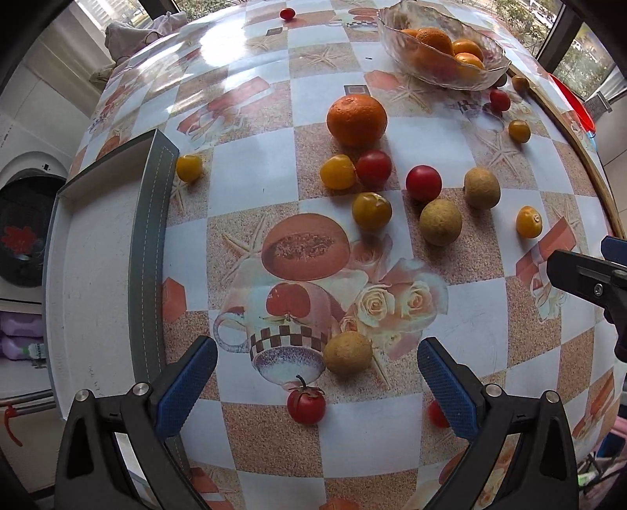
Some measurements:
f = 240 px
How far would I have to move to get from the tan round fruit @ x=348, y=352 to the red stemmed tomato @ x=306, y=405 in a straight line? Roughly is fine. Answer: Estimated: 37 mm.
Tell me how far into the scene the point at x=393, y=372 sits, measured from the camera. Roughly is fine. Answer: Depth: 126 mm.
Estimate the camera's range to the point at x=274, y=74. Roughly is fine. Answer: About 169 mm.
